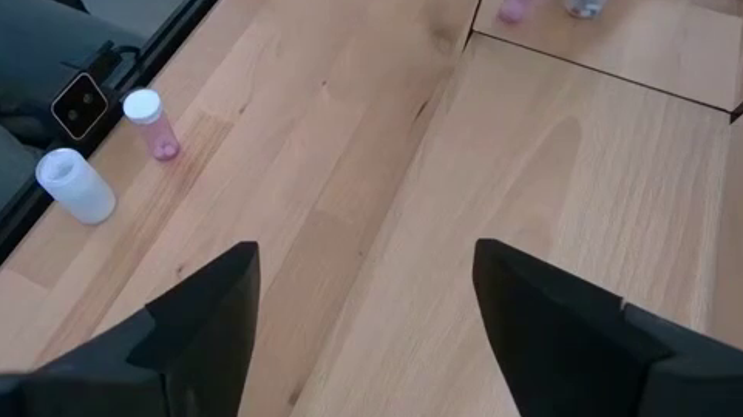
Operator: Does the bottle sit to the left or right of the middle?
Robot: left
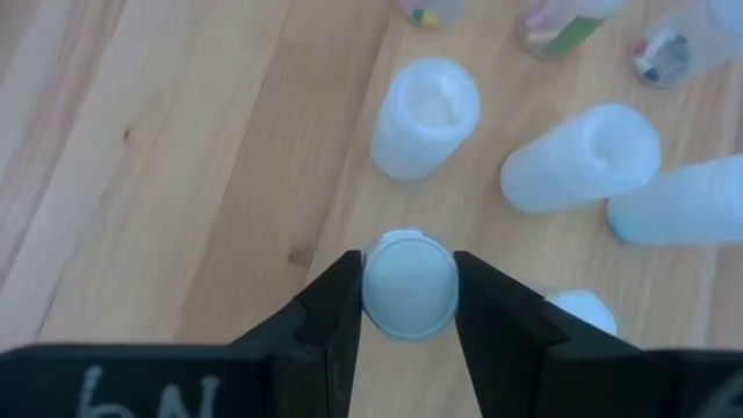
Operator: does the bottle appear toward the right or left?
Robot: right
